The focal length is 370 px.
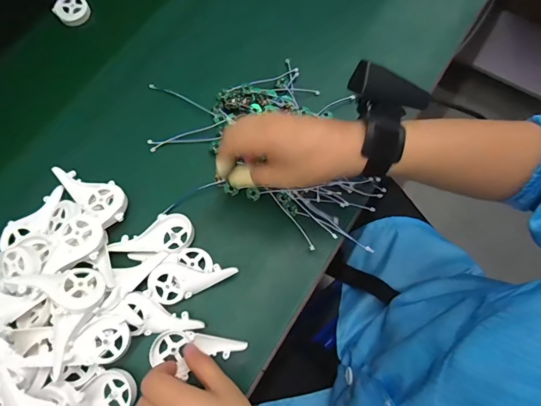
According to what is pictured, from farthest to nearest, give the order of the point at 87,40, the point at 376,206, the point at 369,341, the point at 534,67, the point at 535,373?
the point at 534,67 → the point at 376,206 → the point at 87,40 → the point at 369,341 → the point at 535,373

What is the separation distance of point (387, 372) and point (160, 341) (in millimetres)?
235

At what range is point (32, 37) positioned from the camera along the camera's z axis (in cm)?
52.5

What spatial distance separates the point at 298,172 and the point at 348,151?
0.047 metres

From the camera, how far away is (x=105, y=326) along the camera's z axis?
38.4 cm

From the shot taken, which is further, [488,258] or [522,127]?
[488,258]

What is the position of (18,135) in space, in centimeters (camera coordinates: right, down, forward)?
(-33.8, -9.1, 50.1)

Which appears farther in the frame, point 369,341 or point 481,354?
point 369,341

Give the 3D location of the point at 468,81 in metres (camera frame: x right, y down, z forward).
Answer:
(0.714, -0.440, 1.348)

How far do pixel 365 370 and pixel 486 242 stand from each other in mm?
554

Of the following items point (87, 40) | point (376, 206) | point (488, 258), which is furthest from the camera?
point (488, 258)

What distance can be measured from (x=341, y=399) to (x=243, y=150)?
31.6cm

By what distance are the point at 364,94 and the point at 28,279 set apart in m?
0.370

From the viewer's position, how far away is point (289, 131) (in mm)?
322

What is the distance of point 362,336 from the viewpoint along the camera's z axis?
483mm

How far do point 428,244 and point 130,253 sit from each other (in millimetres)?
456

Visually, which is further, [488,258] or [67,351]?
[488,258]

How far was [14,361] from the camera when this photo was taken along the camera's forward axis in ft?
1.154

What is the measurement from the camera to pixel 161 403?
1.039 ft

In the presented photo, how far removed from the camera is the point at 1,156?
48.3 cm

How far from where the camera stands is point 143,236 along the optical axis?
0.426 metres

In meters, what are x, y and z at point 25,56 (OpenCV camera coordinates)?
(-0.342, -0.204, 0.521)

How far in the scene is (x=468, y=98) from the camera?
1.369m
